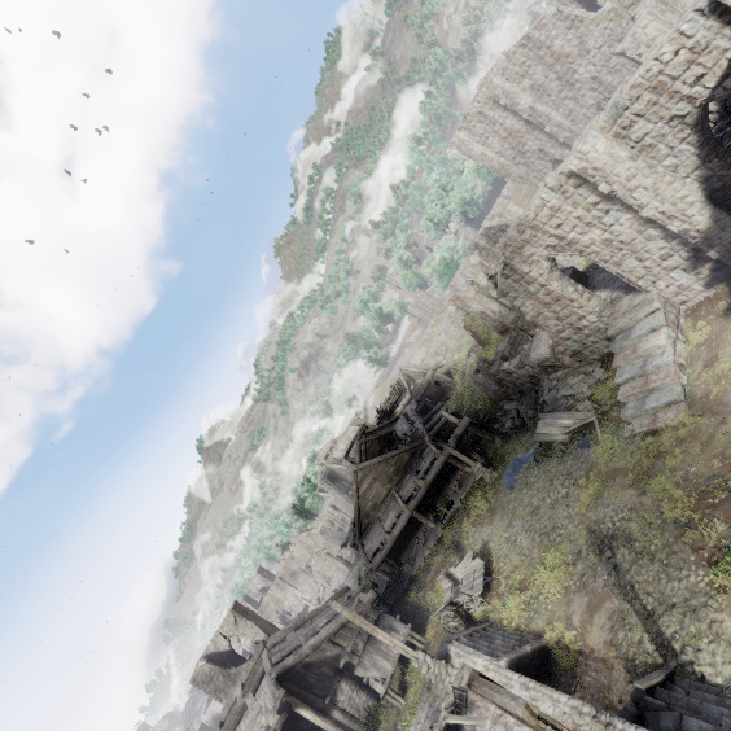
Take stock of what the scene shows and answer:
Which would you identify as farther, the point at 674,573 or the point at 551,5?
the point at 551,5

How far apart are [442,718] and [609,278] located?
20.1 metres

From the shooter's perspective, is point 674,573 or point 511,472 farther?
point 511,472

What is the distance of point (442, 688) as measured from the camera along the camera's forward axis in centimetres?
1493

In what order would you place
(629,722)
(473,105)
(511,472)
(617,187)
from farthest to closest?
(473,105)
(511,472)
(617,187)
(629,722)

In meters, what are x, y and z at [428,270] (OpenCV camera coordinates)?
(10.59, -16.07, 70.21)

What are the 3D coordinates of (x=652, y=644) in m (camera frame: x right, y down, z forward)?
(7.36, 7.16, 10.90)

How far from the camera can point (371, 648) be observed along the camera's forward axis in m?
21.8

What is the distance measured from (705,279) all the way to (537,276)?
583 centimetres

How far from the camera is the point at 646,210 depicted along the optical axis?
14433 millimetres

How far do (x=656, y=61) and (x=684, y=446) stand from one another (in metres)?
11.5

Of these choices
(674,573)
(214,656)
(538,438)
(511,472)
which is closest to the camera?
(674,573)

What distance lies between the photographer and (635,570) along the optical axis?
41.3 feet

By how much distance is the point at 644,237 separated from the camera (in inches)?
611

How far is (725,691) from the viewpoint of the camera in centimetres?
899

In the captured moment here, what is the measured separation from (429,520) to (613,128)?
22193 millimetres

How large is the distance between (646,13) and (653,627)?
2367 cm

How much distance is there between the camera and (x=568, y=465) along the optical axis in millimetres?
18647

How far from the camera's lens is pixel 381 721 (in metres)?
20.3

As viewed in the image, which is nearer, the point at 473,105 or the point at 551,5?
the point at 551,5

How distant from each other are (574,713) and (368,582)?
86.3 ft

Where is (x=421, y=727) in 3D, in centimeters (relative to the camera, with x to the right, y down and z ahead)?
(186, 1191, 1373)

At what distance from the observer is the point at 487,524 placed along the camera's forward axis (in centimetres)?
2205
